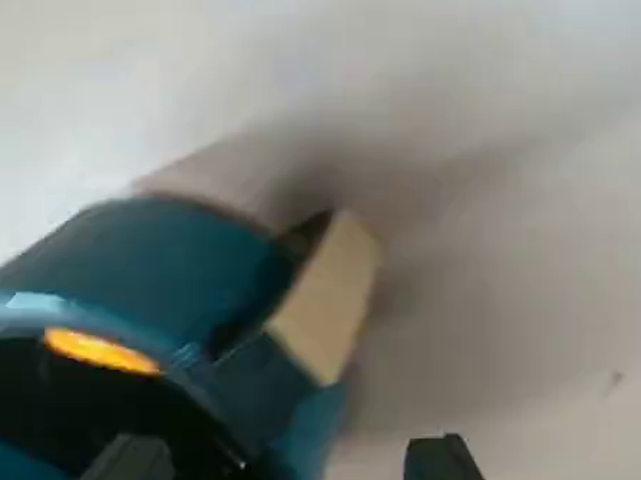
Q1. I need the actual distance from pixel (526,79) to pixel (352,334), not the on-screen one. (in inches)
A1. 5.7 inches

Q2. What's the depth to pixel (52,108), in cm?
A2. 32.1 centimetres

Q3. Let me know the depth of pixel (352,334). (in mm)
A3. 228 millimetres

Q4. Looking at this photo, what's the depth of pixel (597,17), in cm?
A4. 24.6 centimetres

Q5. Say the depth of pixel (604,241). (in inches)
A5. 11.3 inches

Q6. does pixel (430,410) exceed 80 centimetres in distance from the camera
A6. no

